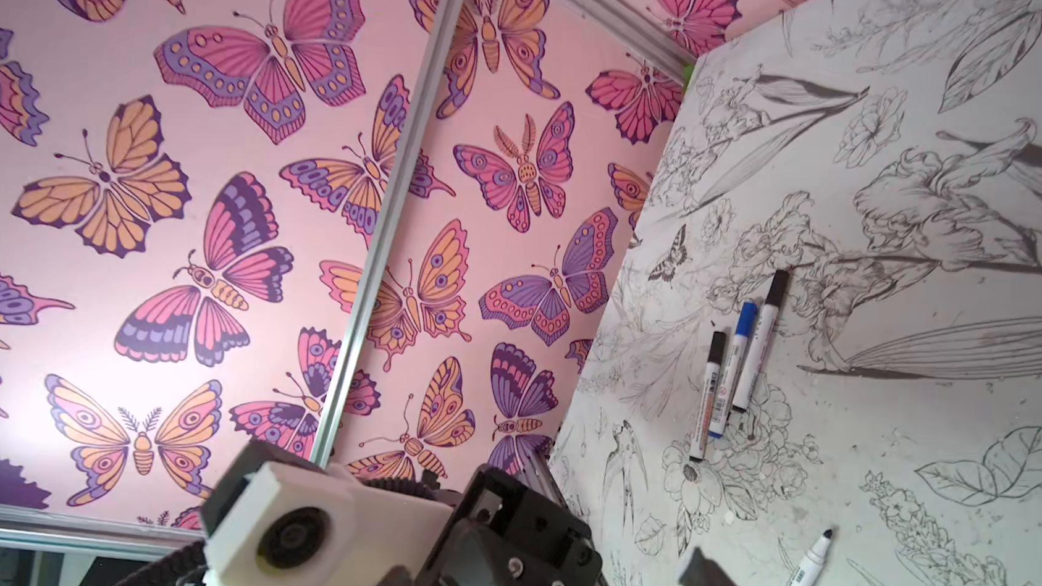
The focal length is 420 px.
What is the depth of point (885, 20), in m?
0.389
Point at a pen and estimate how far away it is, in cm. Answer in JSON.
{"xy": [720, 336], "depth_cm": 46.1}
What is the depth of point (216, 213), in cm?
60.9
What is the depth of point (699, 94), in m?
0.641
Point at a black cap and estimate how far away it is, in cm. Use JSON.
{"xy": [774, 297], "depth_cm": 41.0}
